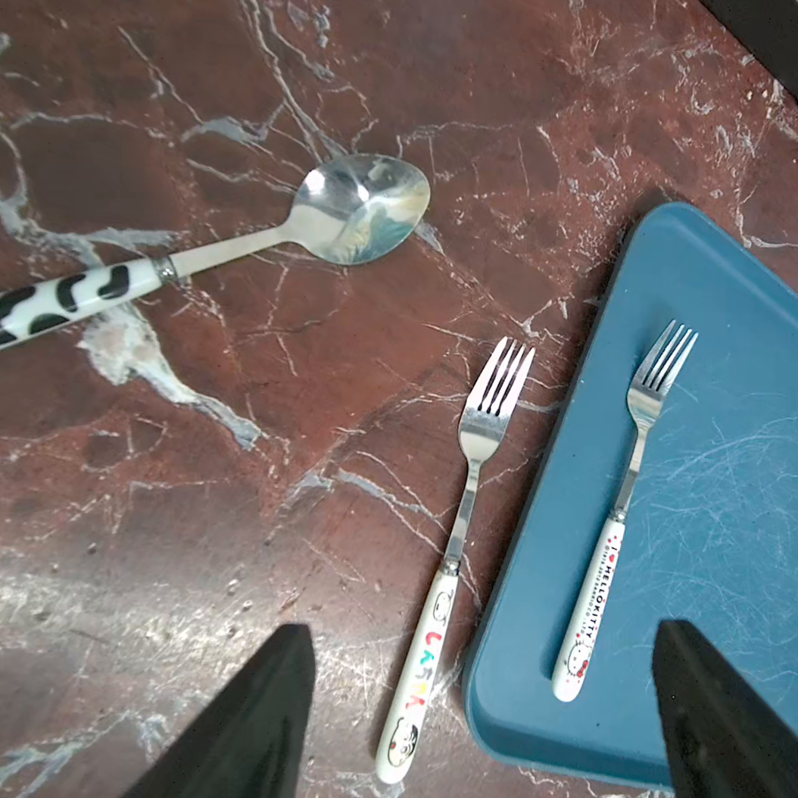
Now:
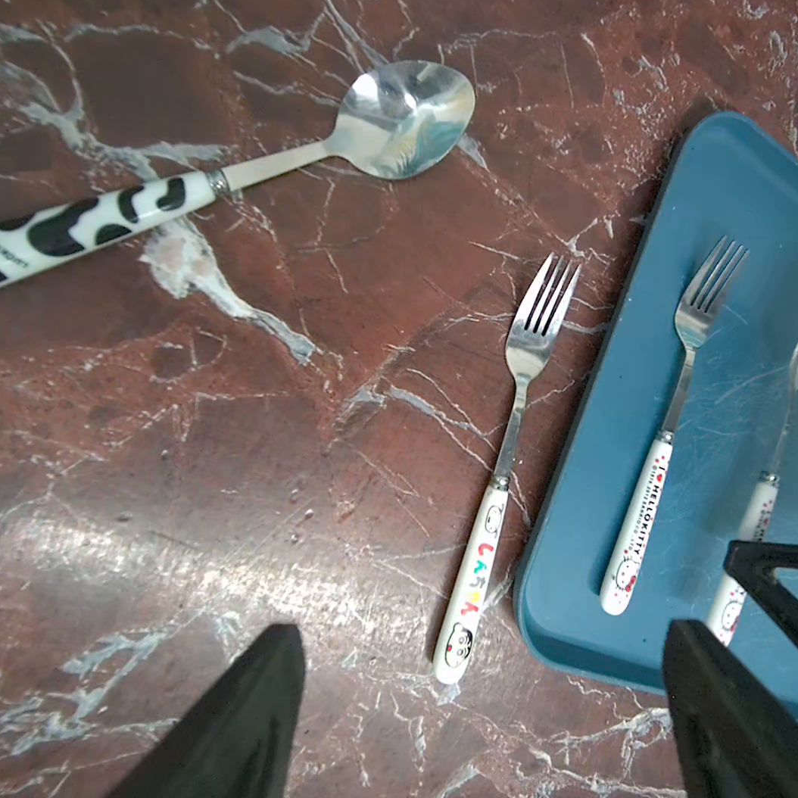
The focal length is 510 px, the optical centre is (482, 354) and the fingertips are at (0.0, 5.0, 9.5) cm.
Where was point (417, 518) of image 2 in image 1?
[363, 606]
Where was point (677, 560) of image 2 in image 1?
[630, 640]
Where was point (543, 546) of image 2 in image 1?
[493, 630]
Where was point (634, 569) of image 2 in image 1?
[586, 653]
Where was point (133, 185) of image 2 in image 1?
[74, 273]
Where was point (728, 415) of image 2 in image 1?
[680, 491]
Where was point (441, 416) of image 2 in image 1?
[391, 499]
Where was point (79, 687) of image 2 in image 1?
out of view
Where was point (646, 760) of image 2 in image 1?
out of view
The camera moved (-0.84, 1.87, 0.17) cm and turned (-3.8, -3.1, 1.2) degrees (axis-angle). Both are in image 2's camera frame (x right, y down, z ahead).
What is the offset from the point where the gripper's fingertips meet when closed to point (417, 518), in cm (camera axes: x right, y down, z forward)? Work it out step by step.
Match in image 1: (363, 606)
Lens distortion: small, but non-square pixels can throw off triangulation
Depth by eye ≈ 21.9 cm
Right of the camera ≈ -2.8 cm
Down from the camera ≈ 6.6 cm
From the fingertips = (right, down, depth) − fingertips = (-2.8, 6.6, 21.9) − (0.0, 5.0, 9.5) = (-2.8, 1.6, 12.4) cm
Between the fingers? no
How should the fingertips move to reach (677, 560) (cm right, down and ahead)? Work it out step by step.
Match in image 1: (630, 640)
Lens distortion: small, but non-square pixels can throw off triangulation
Depth by eye ≈ 27.0 cm
Right of the camera ≈ 10.3 cm
Down from the camera ≈ 10.2 cm
From the fingertips = (right, down, depth) − fingertips = (10.3, 10.2, 27.0) − (0.0, 5.0, 9.5) = (10.3, 5.2, 17.5) cm
Between the fingers? no
